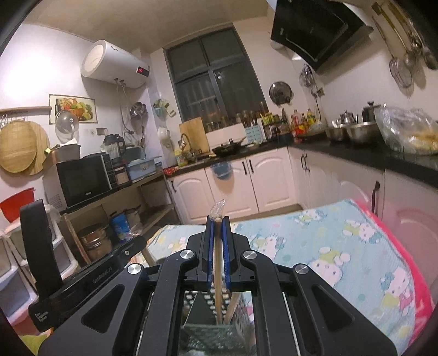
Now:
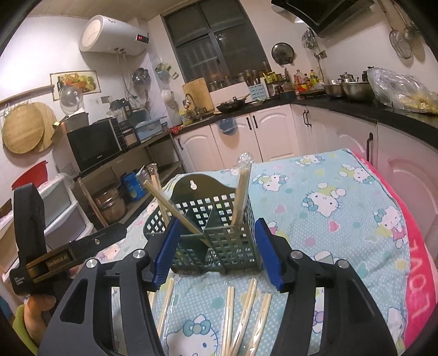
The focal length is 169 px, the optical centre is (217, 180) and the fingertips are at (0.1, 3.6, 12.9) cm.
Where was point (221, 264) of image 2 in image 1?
[206, 347]
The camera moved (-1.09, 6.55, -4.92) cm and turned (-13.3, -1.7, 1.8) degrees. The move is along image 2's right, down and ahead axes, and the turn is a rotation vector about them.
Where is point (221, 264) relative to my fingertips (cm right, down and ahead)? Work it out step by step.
In image 1: (206, 347)
Lens distortion: too large to triangulate
Estimated depth ≈ 25.5 cm
Right of the camera ≈ 0.6 cm
Down from the camera ≈ 14.1 cm
From the fingertips = (right, down, depth) − fingertips = (0.6, 14.1, 25.5) − (0.1, 3.6, 12.9) = (0.5, 10.5, 12.6) cm
Between the fingers? no
